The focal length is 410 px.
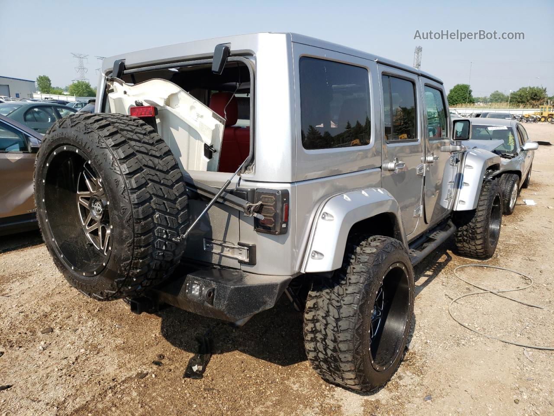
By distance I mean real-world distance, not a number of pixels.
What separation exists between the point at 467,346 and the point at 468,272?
1717 mm

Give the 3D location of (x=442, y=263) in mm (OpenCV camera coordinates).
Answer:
(1991, 664, 4961)

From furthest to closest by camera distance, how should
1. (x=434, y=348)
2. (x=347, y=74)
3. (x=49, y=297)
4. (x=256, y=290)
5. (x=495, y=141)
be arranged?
1. (x=495, y=141)
2. (x=49, y=297)
3. (x=434, y=348)
4. (x=347, y=74)
5. (x=256, y=290)

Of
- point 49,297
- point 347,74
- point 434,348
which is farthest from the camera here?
point 49,297

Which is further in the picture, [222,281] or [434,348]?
[434,348]

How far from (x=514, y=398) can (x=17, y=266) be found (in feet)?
15.7

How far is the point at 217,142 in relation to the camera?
2.38 m

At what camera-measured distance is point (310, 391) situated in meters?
2.63

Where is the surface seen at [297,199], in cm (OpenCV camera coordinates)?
(10, -4, 213)

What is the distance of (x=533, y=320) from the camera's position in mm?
3564

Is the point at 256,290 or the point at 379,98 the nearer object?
the point at 256,290

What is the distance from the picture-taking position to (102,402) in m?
2.48

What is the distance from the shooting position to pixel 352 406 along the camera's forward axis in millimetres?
2512

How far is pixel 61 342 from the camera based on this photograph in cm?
312

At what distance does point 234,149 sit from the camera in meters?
2.86

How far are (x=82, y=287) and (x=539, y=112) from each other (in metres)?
62.6

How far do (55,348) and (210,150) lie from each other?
6.46ft

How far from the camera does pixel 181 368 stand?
2832 millimetres

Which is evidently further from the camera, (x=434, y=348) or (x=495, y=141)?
(x=495, y=141)

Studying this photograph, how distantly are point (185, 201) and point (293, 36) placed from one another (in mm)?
1014

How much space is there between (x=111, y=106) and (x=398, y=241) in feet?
6.98

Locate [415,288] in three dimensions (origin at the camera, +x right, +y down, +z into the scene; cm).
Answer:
(142, 83, 423)

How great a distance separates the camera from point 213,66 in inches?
86.4
